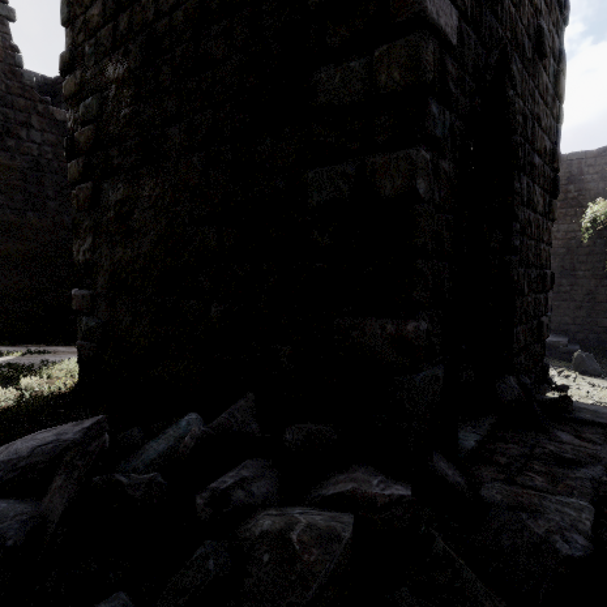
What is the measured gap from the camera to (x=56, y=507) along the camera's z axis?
8.67ft

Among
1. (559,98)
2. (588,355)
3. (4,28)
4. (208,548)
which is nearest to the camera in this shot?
(208,548)

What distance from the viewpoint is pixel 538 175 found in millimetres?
6610

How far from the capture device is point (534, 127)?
20.3ft

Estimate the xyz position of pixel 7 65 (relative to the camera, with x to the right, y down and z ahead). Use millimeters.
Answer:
(-8654, -6887, 11721)

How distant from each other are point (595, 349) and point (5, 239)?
2520 cm

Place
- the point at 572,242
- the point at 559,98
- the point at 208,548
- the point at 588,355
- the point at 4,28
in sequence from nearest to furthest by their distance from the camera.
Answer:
the point at 208,548 → the point at 559,98 → the point at 4,28 → the point at 588,355 → the point at 572,242

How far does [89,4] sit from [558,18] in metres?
7.30

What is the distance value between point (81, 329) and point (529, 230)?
715 cm

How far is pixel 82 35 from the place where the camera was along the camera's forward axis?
6193 mm

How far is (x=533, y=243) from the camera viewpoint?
6597 millimetres

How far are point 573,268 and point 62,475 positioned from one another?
1041 inches

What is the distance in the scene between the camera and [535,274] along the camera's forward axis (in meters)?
6.90

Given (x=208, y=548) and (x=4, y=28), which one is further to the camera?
(x=4, y=28)

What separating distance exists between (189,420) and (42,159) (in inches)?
499

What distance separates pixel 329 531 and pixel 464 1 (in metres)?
4.26

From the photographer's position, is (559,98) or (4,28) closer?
(559,98)

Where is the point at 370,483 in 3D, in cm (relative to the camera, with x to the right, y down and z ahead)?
(43, 121, 282)

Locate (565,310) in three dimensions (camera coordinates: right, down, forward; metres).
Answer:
(14.20, 0.42, 23.83)

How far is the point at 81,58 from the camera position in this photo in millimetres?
6253

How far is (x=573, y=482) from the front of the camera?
3745 millimetres

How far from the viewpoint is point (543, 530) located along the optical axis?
293 centimetres
